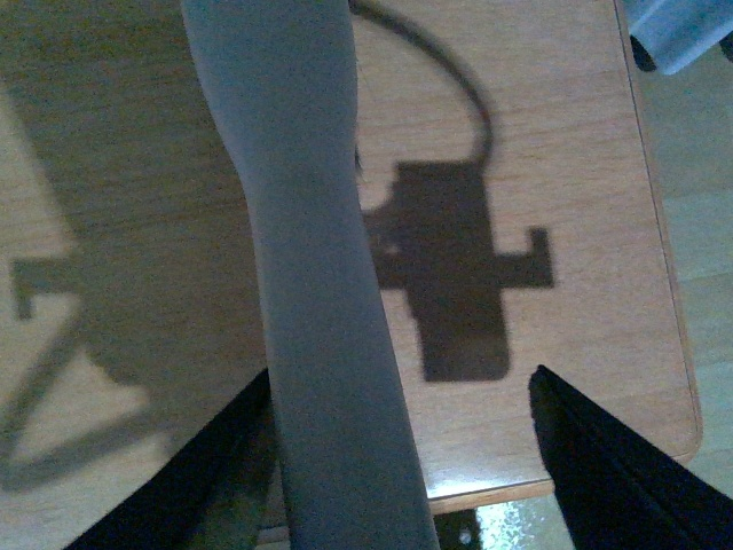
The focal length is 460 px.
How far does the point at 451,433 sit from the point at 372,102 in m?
0.11

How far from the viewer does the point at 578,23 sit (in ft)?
0.51

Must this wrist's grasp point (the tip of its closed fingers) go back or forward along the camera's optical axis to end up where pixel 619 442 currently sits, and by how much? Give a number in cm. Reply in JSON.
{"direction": "back", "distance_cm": 2.6}

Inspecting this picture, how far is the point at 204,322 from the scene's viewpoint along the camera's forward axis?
5.81 inches

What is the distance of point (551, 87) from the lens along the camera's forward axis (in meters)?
0.15

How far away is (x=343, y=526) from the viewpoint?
73 millimetres

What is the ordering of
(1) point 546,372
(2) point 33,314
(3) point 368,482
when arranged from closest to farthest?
(3) point 368,482
(1) point 546,372
(2) point 33,314

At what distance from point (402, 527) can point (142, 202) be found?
0.416ft

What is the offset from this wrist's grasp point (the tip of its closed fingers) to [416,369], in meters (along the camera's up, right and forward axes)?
(-0.007, 0.008, 0.050)

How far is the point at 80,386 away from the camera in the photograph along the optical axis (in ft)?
0.48

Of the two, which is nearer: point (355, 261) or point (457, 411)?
point (355, 261)

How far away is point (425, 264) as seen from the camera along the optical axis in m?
0.15

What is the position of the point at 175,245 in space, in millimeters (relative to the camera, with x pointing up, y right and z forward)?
(11, -62, 148)

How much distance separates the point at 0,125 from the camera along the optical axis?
0.15 m

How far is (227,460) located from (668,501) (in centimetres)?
6.6

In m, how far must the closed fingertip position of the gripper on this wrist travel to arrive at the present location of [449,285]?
0.06

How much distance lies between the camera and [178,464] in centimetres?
7.2

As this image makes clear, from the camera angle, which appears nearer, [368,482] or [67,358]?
[368,482]

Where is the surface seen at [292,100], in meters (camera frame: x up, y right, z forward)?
(0.036, -0.015, 0.091)

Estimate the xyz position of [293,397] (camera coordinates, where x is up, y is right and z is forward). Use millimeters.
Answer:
(-21, -13, 80)

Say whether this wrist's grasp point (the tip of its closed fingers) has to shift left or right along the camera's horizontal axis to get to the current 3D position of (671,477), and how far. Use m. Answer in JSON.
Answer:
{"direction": "right", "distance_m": 0.037}

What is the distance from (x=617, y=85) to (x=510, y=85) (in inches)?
1.47

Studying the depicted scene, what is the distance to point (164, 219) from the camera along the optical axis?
148mm

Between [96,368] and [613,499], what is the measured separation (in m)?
0.15

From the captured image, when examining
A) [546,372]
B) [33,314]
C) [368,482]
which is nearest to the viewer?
[368,482]

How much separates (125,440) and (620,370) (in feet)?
0.54

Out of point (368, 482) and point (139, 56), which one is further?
point (139, 56)
